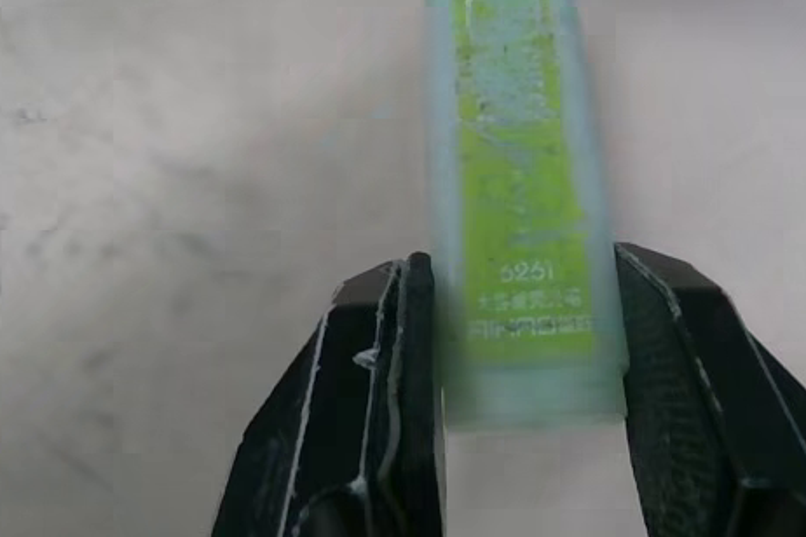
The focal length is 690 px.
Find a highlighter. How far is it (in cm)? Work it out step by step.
Position in the image: (517, 117)
Edges: (429, 123), (592, 112)
Size in the image = √((592 - 429)² + (123 - 112)²) = 163 px
True size ≈ 2.3 cm
Depth = focal length · true size / size in the image = 690 · 2.3 / 163 = 9.7 cm
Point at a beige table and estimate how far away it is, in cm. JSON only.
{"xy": [102, 169], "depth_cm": 15.5}
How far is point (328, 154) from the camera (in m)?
0.160
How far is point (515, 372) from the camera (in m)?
0.083
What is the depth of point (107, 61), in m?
0.167
